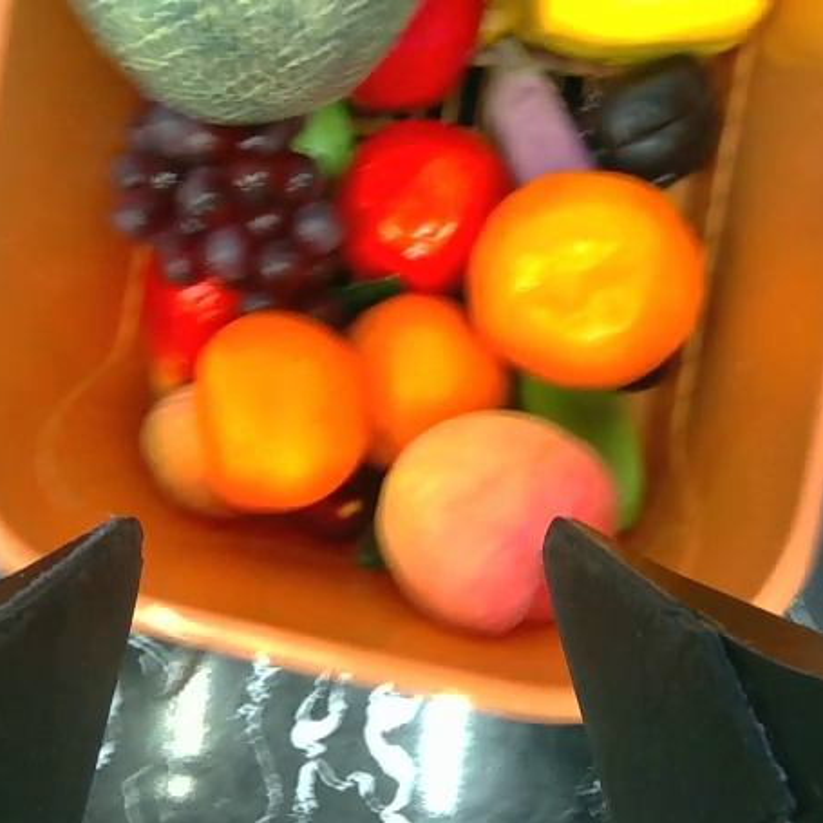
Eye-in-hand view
**Let's figure out how wide the orange fruit near (585,275) is. I need it in centimeters.**
around 8.5 centimeters

**camera to the green netted melon distance pls
I need it in centimeters.**
around 20.4 centimeters

